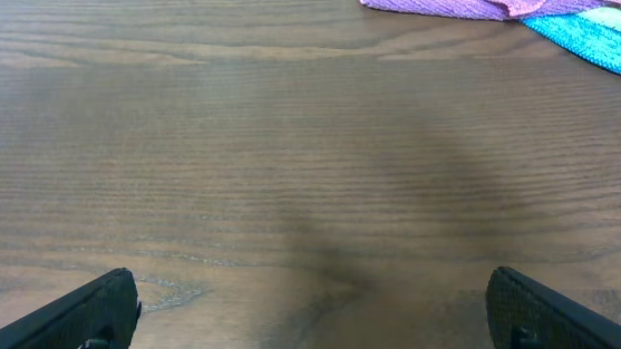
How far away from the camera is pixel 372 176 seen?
0.231 m

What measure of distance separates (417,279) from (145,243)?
155mm

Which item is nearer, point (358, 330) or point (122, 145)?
point (358, 330)

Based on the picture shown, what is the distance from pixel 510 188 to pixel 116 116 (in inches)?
10.77

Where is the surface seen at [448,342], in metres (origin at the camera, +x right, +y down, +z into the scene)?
(0.068, 0.083, 0.180)

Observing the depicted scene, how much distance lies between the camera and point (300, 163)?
0.778 feet

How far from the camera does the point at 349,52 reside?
292 mm

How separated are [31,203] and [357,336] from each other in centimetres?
21.4

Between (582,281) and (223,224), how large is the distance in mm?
199

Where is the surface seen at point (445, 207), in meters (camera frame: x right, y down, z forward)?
(0.081, 0.020, 0.218)

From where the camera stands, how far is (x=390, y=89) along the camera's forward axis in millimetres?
269

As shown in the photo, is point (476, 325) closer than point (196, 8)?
Yes

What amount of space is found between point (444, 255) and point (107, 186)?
21.1 centimetres

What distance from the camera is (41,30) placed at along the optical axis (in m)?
0.317

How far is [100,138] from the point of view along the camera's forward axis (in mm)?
251

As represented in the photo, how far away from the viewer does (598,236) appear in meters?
0.206

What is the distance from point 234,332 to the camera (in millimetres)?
185

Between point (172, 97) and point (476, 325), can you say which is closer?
point (476, 325)

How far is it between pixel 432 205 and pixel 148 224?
0.561 feet

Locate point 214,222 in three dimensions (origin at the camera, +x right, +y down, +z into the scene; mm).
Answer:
(-57, 29, 217)

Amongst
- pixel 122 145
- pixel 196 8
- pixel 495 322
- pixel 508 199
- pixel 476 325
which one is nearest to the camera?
pixel 495 322

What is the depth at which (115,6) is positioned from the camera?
334 millimetres

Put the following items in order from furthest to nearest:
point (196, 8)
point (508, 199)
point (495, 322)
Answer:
1. point (196, 8)
2. point (508, 199)
3. point (495, 322)
